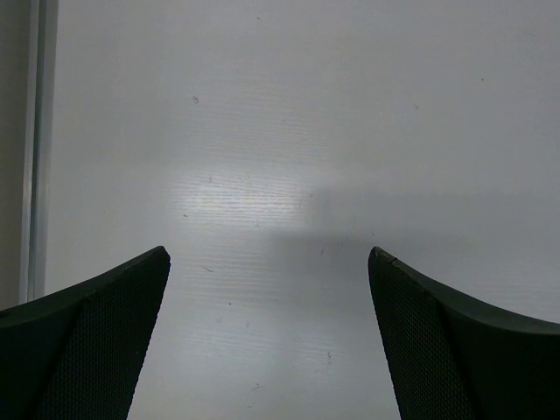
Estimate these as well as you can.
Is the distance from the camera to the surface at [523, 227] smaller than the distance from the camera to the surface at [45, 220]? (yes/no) yes
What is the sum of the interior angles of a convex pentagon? The interior angles of a convex pentagon sum to 540 degrees.
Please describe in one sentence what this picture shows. The picture shows two dark gripper fingers over a pale grey surface marked with small dark specks, with a narrow strip running along the left edge.
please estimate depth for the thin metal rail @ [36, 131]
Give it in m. 0.369
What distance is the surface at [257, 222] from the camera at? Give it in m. 0.339
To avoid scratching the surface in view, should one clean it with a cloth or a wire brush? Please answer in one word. Cloth
